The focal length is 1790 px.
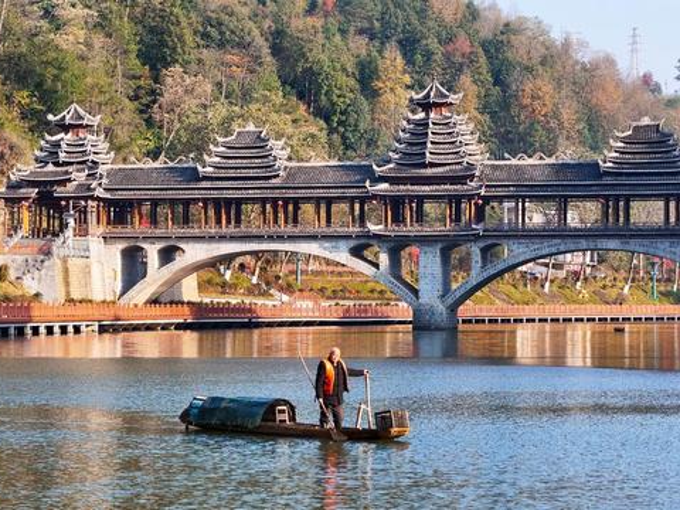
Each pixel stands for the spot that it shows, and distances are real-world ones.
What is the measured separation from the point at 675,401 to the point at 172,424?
64.8 feet

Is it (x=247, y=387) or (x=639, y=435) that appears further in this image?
(x=247, y=387)

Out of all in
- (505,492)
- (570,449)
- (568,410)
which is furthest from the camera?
(568,410)

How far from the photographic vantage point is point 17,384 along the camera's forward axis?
70301 mm

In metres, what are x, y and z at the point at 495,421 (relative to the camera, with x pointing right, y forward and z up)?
(4.99, 57.53, -5.35)

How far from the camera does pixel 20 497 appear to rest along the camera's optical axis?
41384 mm

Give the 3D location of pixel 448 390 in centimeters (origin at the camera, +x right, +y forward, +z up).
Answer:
(429, 7089, -536)

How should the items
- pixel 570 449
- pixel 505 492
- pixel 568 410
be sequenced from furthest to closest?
pixel 568 410 → pixel 570 449 → pixel 505 492

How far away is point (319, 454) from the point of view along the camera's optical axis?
48.4 m

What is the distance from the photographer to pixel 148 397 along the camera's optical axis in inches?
2595

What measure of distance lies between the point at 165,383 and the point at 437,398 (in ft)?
41.9

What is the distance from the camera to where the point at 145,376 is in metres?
77.4

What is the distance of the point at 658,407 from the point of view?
62.8m

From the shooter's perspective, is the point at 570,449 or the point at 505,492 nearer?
the point at 505,492

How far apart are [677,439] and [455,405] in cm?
1220

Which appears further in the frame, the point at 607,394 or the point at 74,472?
the point at 607,394

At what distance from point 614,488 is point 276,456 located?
958 cm

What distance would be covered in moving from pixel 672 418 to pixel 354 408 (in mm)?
10583

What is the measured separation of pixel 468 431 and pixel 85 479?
47.7ft

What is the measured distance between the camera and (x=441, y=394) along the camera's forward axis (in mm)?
68579

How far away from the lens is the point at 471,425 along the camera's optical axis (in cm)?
5604

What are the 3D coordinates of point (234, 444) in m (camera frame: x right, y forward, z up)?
(-2.99, 50.83, -5.36)

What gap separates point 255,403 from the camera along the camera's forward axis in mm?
52538
